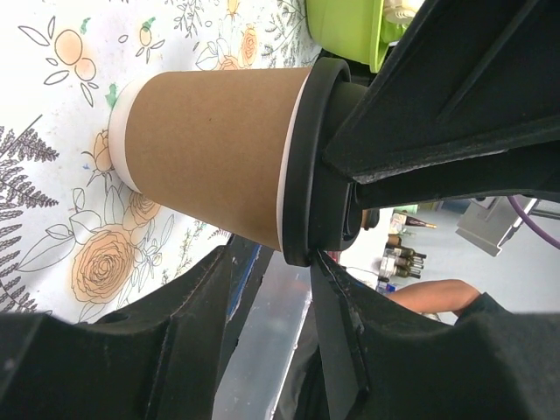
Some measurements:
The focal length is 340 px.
1. How far is the brown paper cup seen at (210,149) located from the spot at (343,318)?
0.083 metres.
2. Who is nearer to the camera, the spot at (465,181) or the brown paper cup seen at (210,149)?
The brown paper cup seen at (210,149).
3. When you look at this picture and think about how far things are from the camera, which would you say is nearer, the spot at (159,140) or the spot at (333,323)?
The spot at (333,323).
4. Compute the norm of the vector from the spot at (522,75) to the spot at (369,260).
2.578 metres.
